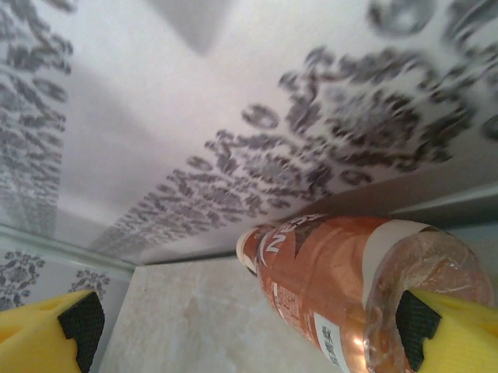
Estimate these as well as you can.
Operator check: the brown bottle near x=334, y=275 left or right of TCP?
right
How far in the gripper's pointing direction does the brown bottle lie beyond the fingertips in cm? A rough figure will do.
around 2 centimetres
